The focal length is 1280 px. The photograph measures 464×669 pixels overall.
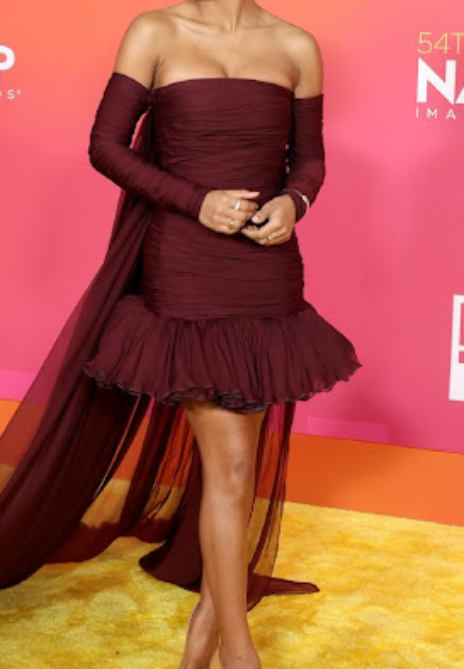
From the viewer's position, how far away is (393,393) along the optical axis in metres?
3.59

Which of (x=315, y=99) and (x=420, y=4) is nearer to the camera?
(x=315, y=99)

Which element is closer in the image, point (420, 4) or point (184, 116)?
point (184, 116)

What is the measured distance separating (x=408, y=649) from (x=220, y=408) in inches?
32.5

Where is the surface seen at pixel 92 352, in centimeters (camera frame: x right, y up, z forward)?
(-27, -4, 251)

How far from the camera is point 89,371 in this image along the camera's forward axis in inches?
94.4

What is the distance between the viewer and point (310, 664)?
2.70 metres

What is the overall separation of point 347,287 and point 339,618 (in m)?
1.00

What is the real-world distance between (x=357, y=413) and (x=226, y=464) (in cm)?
135

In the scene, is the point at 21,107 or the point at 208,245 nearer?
the point at 208,245

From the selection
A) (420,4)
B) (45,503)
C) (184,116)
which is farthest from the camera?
(420,4)

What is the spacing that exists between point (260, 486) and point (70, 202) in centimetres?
131

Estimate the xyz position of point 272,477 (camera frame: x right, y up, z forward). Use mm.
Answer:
(87, -309, 2805)

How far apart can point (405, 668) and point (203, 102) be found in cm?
125

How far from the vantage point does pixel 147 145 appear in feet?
8.07

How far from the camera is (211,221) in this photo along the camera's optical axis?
2.20m

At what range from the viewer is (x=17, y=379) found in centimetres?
388

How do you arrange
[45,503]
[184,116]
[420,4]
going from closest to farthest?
1. [184,116]
2. [45,503]
3. [420,4]

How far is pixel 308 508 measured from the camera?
3.65 m

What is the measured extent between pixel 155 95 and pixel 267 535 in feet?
3.39

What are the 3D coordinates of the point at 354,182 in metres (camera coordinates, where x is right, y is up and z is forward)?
(0.34, 0.42, 3.51)

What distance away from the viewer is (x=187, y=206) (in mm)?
2215

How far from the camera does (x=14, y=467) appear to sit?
2651 mm
